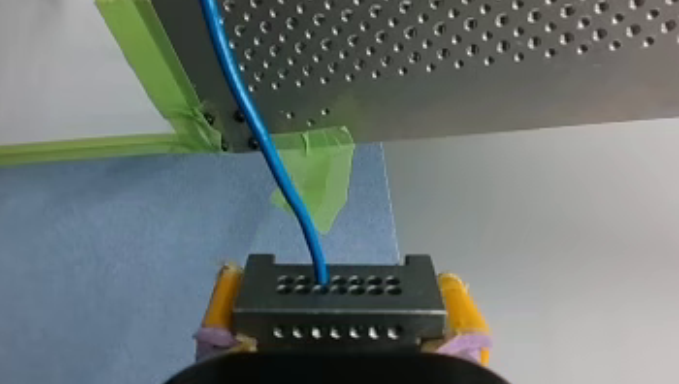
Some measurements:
Determine whether point column 297, row 43 is positioned at a distance of less than 22 centimeters from the camera.
Answer:
no
Determine whether point column 518, row 330 is positioned at a distance of less than 40 centimeters from the camera.
Answer:
no
Determine whether point column 61, row 156 is positioned at a distance of less than 100 centimeters from the camera.
Answer:
yes
Determine whether point column 617, row 171 is positioned at a distance of less than 90 centimeters from the camera.
Answer:
yes
Determine whether point column 57, row 169 is positioned at a distance of less than 90 centimeters from the camera.
Answer:
yes
